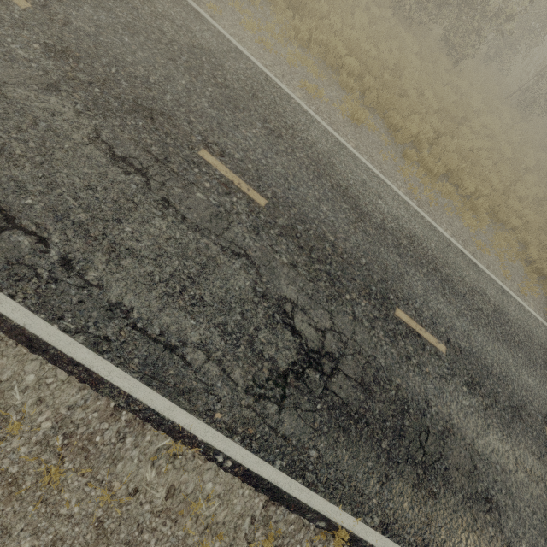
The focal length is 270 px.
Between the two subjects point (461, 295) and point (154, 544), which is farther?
point (461, 295)

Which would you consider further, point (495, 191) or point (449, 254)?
point (495, 191)

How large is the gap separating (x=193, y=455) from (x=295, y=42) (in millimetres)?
10506

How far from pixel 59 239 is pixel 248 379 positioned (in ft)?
10.4

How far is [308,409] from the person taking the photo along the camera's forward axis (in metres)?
4.24

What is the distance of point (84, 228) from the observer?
3.75 metres

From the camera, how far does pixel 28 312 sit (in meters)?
3.23

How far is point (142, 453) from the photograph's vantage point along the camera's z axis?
3.34 m

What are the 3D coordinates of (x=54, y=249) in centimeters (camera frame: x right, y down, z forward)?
(-283, -31, 353)

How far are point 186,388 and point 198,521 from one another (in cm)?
156

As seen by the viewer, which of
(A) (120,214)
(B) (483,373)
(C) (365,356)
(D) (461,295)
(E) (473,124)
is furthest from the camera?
(E) (473,124)

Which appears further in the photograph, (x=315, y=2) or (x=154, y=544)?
(x=315, y=2)

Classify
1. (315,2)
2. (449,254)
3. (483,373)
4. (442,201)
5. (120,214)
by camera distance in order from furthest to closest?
(315,2)
(442,201)
(449,254)
(483,373)
(120,214)

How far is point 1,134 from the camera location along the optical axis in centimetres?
370

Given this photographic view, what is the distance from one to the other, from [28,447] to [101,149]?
13.0 ft

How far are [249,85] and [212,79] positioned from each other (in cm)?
92

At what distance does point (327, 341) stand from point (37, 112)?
568cm

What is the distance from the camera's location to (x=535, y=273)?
980 centimetres

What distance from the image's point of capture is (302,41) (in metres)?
8.38

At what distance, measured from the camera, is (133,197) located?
164 inches

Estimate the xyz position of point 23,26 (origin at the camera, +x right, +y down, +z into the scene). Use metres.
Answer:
(-3.97, -3.93, 4.34)

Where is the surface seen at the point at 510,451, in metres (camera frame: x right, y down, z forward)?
(5.00, 3.75, 5.76)

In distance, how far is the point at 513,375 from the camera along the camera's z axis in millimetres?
6730
